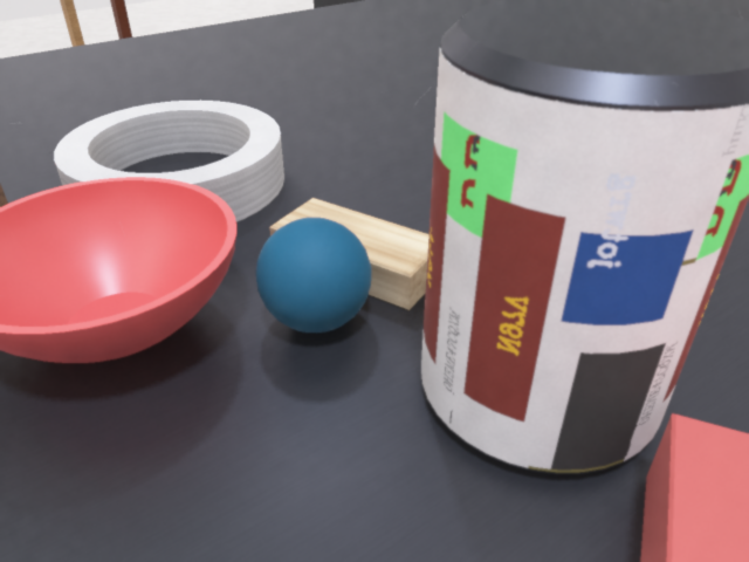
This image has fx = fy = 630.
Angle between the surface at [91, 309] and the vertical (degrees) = 89 deg
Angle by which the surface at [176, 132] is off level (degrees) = 90 deg
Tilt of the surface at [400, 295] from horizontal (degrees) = 90 deg
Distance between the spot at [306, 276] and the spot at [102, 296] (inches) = 4 inches
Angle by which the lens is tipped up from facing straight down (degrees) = 54 deg
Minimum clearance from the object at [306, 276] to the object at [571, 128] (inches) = 1 inch
